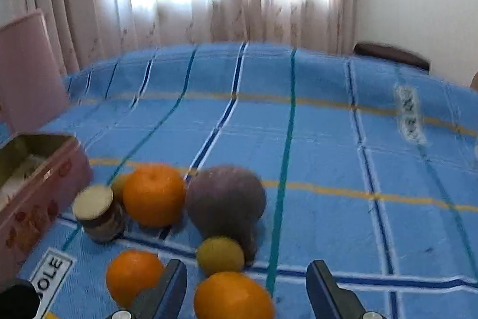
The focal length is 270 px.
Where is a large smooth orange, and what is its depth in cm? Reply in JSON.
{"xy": [154, 194], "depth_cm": 16.8}
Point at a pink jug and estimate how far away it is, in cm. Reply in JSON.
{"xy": [28, 84], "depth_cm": 31.7}
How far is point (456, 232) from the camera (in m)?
0.158
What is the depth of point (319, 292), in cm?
9.8
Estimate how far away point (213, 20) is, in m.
1.159
